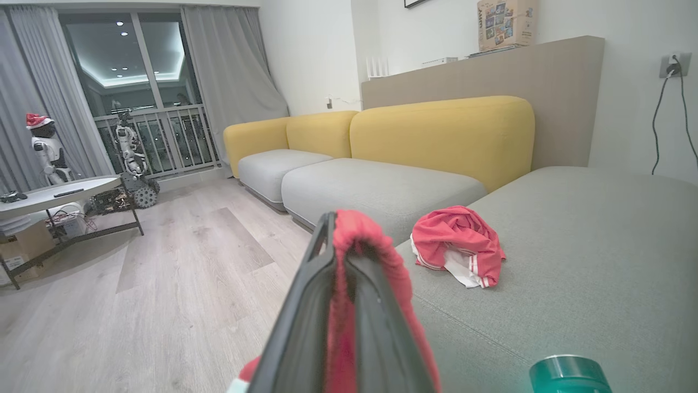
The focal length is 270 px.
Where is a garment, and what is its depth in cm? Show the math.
Location: (458, 242)
Edges: (448, 270), (475, 211)
Span in pixels = √((475 − 448)² + (270 − 211)²) = 65 px
True span ≈ 13.6 cm
Depth = focal length × true span / span in pixels = 270 × 13.6 / 65 = 56.5 cm
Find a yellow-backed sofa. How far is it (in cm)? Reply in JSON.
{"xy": [435, 131], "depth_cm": 139.1}
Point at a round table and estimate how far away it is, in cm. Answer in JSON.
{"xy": [54, 193], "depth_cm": 144.5}
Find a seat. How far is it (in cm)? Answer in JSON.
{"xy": [572, 262], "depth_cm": 52.3}
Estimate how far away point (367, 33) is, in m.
2.292
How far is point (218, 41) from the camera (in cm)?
330.5
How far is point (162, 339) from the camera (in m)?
0.946
